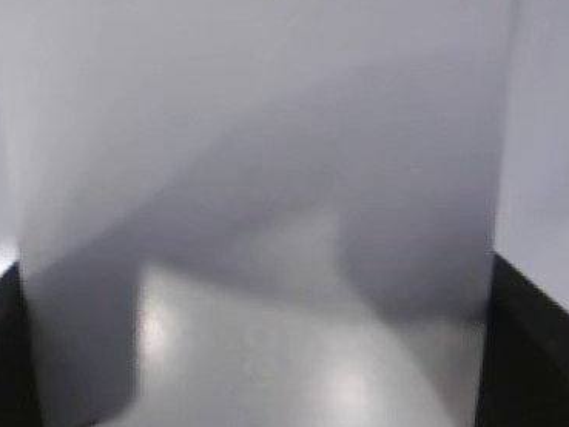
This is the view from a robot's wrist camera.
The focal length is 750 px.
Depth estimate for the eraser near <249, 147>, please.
Approximately 98 mm
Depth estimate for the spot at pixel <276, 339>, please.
Approximately 107 mm
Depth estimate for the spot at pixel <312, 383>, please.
Approximately 110 mm
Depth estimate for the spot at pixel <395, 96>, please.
Approximately 97 mm
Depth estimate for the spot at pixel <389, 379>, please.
Approximately 109 mm
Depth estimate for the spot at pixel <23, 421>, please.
Approximately 98 mm
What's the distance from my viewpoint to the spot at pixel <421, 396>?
Approximately 110 mm
